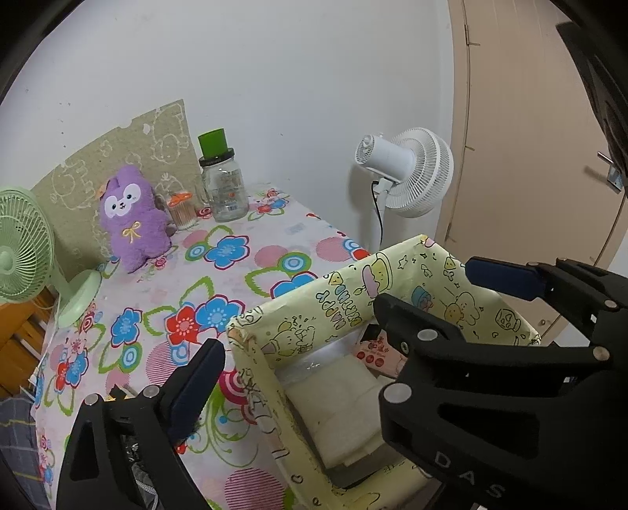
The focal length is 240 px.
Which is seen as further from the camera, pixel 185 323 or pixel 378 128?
pixel 378 128

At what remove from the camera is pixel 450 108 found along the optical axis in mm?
790

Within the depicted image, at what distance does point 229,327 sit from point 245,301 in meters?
0.156

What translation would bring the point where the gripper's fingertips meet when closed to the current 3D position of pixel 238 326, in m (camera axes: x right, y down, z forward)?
(-0.055, 0.003, 0.032)

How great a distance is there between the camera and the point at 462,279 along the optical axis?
0.601 feet

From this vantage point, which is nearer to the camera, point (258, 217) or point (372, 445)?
point (372, 445)

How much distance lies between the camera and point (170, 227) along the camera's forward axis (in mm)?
482

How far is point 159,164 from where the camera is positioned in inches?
16.89

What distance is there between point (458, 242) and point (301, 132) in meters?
1.000

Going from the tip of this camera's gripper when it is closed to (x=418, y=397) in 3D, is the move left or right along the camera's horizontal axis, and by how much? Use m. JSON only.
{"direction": "right", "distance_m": 0.026}

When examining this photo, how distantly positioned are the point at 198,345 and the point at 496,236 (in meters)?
1.185

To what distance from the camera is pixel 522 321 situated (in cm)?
13.5

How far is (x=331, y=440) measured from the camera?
14.4cm

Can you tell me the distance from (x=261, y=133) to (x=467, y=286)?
57.6 centimetres

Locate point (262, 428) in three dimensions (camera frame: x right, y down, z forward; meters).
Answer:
(-0.029, 0.084, 0.109)

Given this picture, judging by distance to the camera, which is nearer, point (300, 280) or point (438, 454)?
point (438, 454)

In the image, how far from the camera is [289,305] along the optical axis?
17.6cm

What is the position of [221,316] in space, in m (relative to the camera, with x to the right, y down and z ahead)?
(-0.124, 0.056, 0.295)

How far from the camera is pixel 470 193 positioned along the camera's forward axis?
927mm

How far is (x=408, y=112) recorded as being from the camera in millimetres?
709

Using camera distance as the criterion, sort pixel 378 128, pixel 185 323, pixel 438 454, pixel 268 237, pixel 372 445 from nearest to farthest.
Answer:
pixel 438 454 < pixel 372 445 < pixel 185 323 < pixel 268 237 < pixel 378 128

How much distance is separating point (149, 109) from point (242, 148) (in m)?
0.263

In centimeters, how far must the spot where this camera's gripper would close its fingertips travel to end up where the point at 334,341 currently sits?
11.0

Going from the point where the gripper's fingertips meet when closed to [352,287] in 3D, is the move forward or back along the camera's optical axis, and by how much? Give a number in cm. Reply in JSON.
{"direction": "forward", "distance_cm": 7.2}

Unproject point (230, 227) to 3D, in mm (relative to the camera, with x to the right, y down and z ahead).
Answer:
(-171, -93, 456)

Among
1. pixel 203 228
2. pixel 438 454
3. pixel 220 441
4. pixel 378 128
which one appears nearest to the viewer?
pixel 438 454

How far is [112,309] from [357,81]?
2.795 feet
